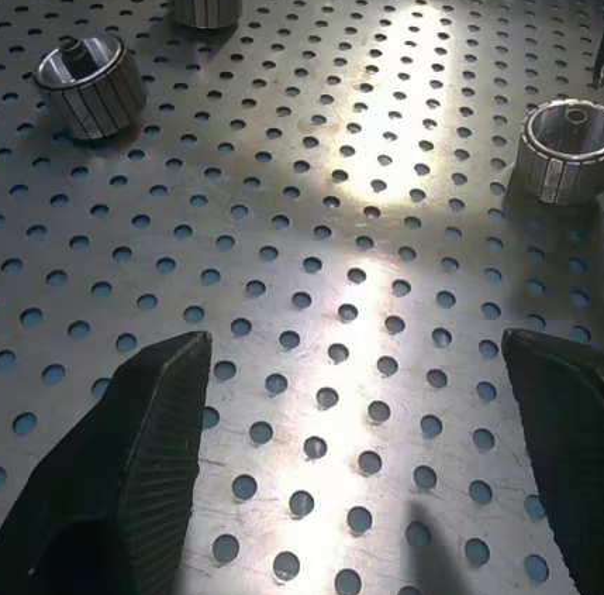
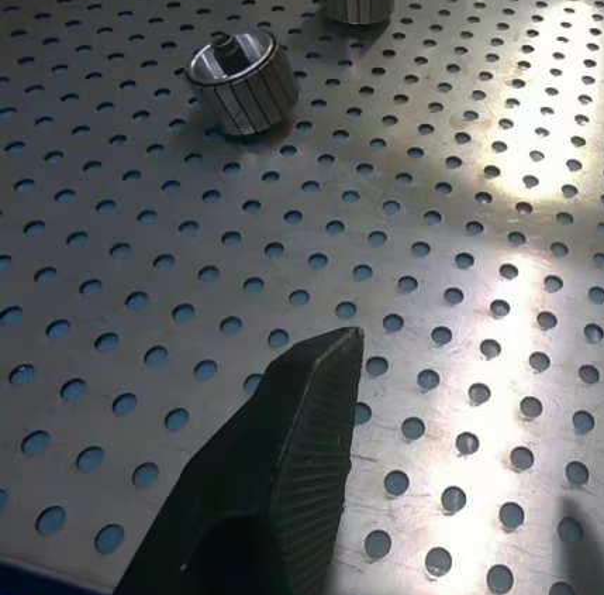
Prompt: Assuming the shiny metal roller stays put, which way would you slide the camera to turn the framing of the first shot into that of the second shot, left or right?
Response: left

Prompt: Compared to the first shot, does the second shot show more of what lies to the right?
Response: no

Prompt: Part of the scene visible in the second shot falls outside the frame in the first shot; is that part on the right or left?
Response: left

